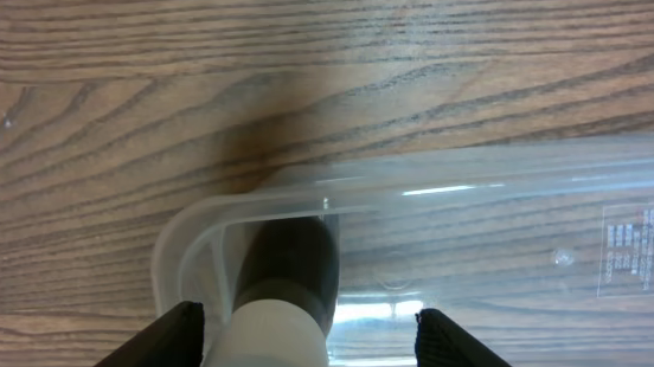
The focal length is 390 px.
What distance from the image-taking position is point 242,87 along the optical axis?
0.18 meters

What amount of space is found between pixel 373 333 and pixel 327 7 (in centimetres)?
16.4

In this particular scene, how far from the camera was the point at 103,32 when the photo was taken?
174 millimetres

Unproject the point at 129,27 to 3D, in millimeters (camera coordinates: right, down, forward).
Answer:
(-92, -72, 174)

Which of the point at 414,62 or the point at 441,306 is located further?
the point at 441,306

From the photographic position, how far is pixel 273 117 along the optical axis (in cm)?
18.3

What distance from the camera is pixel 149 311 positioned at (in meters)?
0.20

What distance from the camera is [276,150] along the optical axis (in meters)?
0.19

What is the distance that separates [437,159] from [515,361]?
0.395 ft

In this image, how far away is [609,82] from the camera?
181 mm

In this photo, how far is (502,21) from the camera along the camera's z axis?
0.576 feet

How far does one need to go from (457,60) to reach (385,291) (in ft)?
0.39

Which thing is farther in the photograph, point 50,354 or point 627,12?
point 50,354

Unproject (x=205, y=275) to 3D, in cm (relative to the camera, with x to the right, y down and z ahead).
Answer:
(-6.4, 4.8, 19.8)

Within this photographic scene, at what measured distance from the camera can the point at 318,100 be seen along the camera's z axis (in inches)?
7.14

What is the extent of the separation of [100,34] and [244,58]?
0.07 meters

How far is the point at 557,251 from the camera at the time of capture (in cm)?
19.7

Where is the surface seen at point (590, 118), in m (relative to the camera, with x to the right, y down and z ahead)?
(0.123, -0.030, 0.184)

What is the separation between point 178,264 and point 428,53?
0.16 m

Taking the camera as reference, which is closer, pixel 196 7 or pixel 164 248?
pixel 196 7

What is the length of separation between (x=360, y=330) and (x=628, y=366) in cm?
14.5
